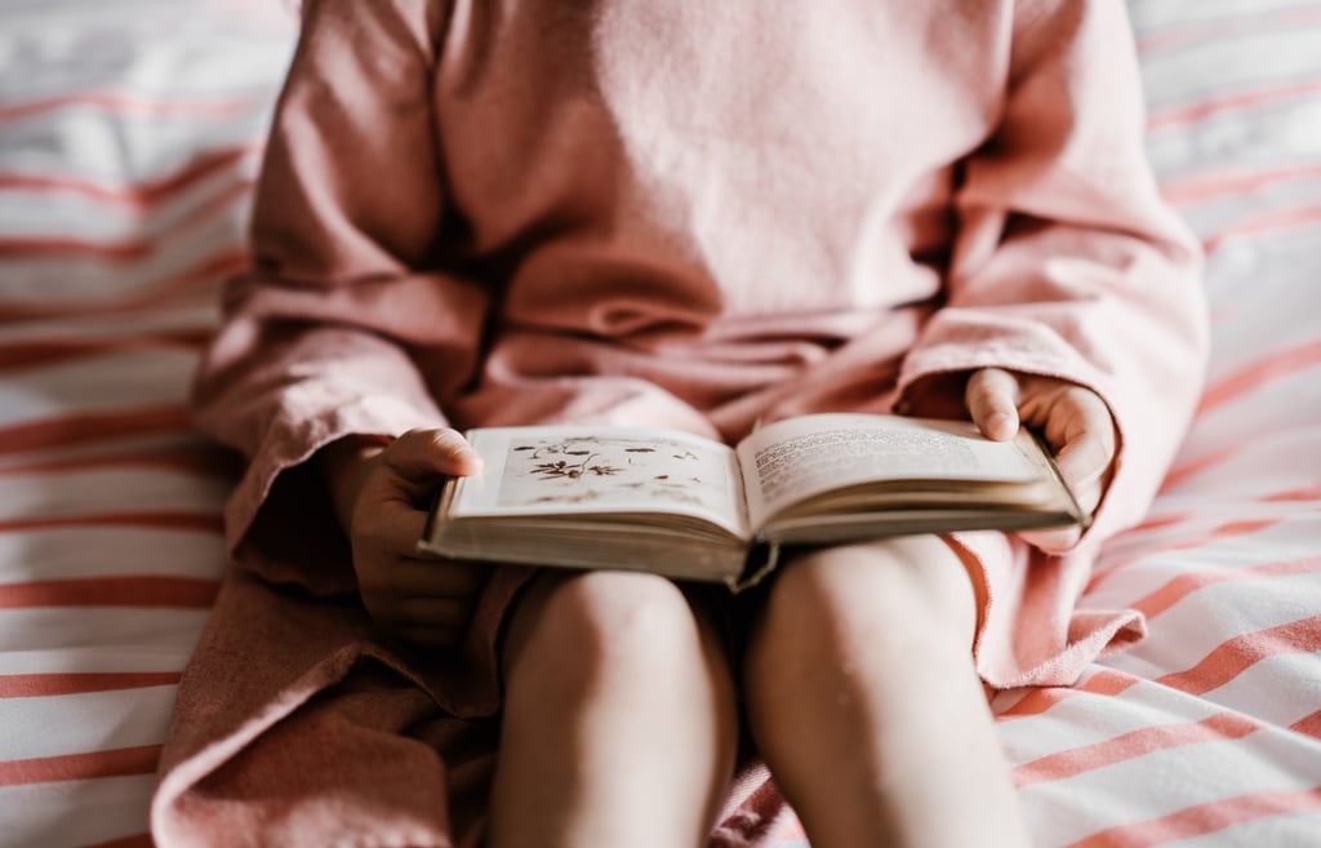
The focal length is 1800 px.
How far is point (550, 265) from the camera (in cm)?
80.6
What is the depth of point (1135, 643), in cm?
71.6
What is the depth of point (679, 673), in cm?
60.6
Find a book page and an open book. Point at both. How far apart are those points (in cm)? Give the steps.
Book page: pixel (868, 456), depth ≈ 63.2 cm
Open book: pixel (735, 493), depth ≈ 64.4 cm
Difference across the image ≈ 4.8 cm
Depth difference = 64.4 - 63.2 = 1.2 cm
Straight-line distance = √(difference across the image² + depth difference²) = √(4.8² + 1.2²) = 4.9 cm
